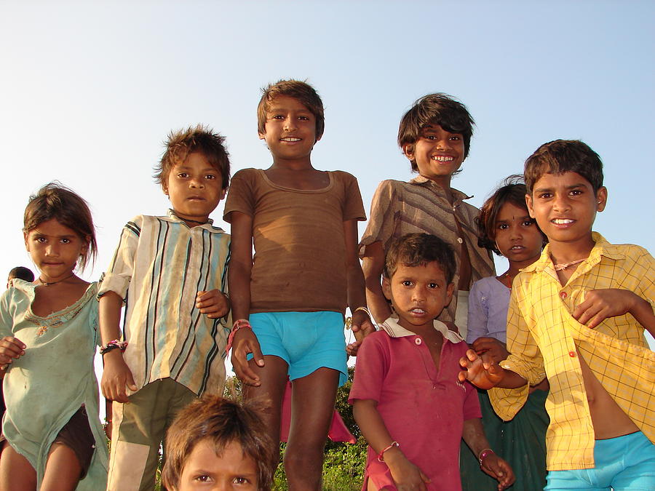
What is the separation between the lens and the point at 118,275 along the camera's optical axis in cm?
352

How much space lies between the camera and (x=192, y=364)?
3.36m

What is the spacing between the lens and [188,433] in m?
2.45

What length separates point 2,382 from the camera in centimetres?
411

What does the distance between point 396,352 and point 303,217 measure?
0.97m

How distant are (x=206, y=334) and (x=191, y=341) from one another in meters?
0.12

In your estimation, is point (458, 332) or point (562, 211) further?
point (458, 332)

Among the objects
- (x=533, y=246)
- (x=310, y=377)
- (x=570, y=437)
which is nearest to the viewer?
(x=570, y=437)

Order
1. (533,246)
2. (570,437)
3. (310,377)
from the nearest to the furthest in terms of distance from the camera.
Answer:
(570,437) → (310,377) → (533,246)

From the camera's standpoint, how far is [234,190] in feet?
12.5

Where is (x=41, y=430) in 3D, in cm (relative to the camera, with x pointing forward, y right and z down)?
(364, -161, 104)

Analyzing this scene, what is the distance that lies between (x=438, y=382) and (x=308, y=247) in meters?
1.04

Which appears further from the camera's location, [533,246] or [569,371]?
[533,246]

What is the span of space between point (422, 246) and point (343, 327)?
2.17 ft

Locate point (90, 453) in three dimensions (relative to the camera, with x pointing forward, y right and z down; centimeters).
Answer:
(364, -133, 117)

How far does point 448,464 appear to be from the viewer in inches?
120

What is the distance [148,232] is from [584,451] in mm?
2455

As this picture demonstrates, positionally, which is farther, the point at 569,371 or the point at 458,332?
the point at 458,332

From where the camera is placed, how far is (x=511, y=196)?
4180mm

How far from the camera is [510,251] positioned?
13.6 ft

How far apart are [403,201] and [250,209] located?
3.35ft

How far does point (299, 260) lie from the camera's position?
11.8 feet

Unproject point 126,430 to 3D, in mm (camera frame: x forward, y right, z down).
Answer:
(3221, -998, 923)
